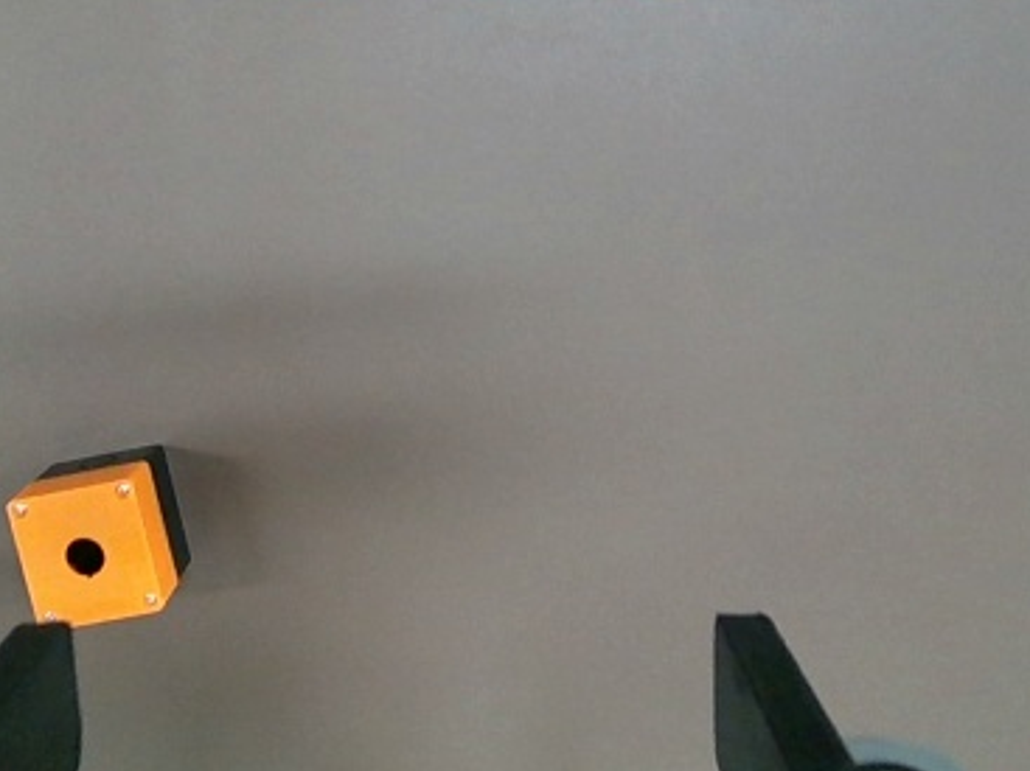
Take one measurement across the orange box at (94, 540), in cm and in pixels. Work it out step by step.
Actual size ≈ 8.9 cm
Edges: (20, 557), (181, 521)
Size in pixels = sqrt((181 - 20)^2 + (557 - 521)^2) = 165 px
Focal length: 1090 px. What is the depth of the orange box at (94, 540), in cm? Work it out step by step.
Depth = focal length * actual size / size in pixels = 1090 * 8.9 / 165 = 58.8 cm
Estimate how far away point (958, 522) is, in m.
0.658
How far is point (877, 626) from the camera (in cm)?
66.7
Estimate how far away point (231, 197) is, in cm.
63.5
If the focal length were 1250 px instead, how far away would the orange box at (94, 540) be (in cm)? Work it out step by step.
Depth = focal length * actual size / size in pixels = 1250 * 8.9 / 165 = 67.4 cm
